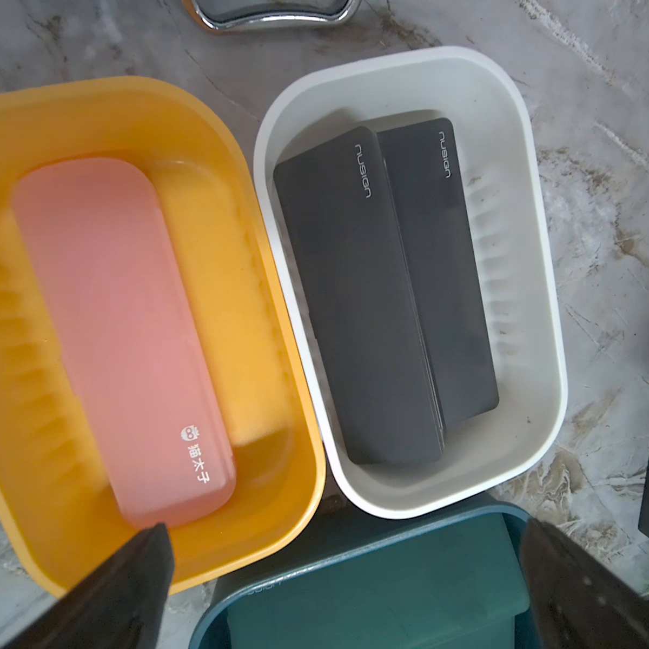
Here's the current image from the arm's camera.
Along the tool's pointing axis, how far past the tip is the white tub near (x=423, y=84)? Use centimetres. approximately 18.5 cm
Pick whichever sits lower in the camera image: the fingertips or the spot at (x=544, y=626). the spot at (x=544, y=626)
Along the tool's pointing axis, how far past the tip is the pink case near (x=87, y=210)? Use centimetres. approximately 15.4 cm
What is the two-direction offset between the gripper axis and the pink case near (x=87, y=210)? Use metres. left by 0.148 m, then up by 0.055 m
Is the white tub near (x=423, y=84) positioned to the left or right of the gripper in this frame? right
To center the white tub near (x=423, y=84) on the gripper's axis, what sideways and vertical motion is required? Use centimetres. right by 4.4 cm, then up by 11.5 cm
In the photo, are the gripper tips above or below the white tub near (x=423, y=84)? below
